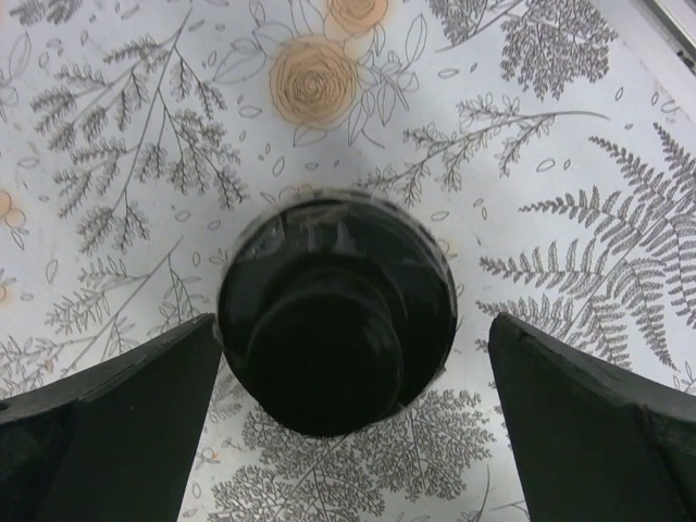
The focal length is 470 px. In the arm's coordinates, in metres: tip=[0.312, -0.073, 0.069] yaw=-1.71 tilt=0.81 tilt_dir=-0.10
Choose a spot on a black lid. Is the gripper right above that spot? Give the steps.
Black lid: pixel (323, 359)
Going straight down, the gripper lands at: (353, 324)
Error right in the picture ≈ -0.001 m
Error up in the picture ≈ 0.009 m (as if seen from straight overhead; perspective puts the point's pixel below the landing spot)
Picture right, in the arm's axes = (cos(yaw), sin(yaw)) = (cos(-1.71), sin(-1.71)) = (-0.139, -0.990)
Picture up, in the arm's axes = (-sin(yaw), cos(yaw)) = (0.990, -0.139)
Move = error right * picture right + error up * picture up = -0.001 * (-0.139, -0.990) + 0.009 * (0.990, -0.139) = (0.009, 0.000) m
Target = tip + move = (0.312, -0.073) + (0.009, 0.000) = (0.321, -0.073) m
Distance to move = sqrt(0.009^2 + 0.000^2) = 0.009 m
Lined up (within 0.02 m)? 0.009 < 0.02, so yes
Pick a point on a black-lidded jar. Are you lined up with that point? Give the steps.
Black-lidded jar: pixel (336, 305)
Going straight down, the gripper lands at: (353, 324)
Error right in the picture ≈ 0.000 m
Error up in the picture ≈ 0.018 m
Picture right, in the arm's axes = (cos(yaw), sin(yaw)) = (cos(-1.71), sin(-1.71)) = (-0.139, -0.990)
Picture up, in the arm's axes = (-sin(yaw), cos(yaw)) = (0.990, -0.139)
Move = error right * picture right + error up * picture up = 0.000 * (-0.139, -0.990) + 0.018 * (0.990, -0.139) = (0.018, -0.003) m
Target = tip + move = (0.312, -0.073) + (0.018, -0.003) = (0.330, -0.076) m
Distance to move = sqrt(0.018^2 + (-0.003)^2) = 0.018 m
Lined up (within 0.02 m)? 0.018 < 0.02, so yes
